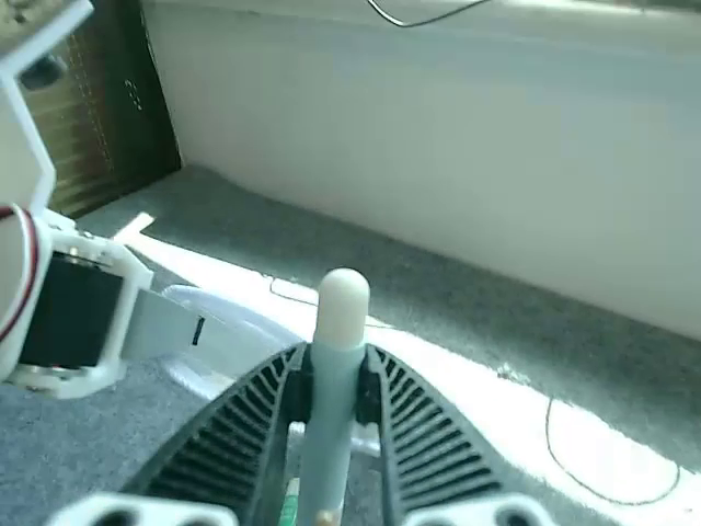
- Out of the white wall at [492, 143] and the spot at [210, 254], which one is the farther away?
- Farther: the spot at [210, 254]
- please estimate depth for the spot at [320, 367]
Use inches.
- It's 4.9 inches away.
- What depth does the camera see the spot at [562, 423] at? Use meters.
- Around 0.396 meters.
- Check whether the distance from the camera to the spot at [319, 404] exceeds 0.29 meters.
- No
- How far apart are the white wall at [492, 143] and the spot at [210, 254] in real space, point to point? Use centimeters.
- That's roughly 35.0 centimeters.
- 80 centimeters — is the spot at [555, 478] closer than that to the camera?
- Yes
